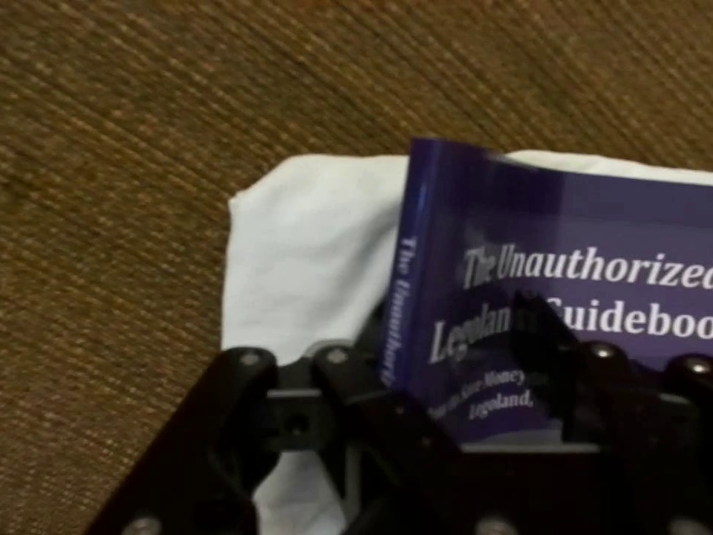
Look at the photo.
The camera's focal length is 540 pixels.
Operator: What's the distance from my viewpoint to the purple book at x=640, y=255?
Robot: 170 mm
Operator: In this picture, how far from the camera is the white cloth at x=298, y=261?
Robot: 156 mm
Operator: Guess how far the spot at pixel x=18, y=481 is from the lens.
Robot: 169 mm
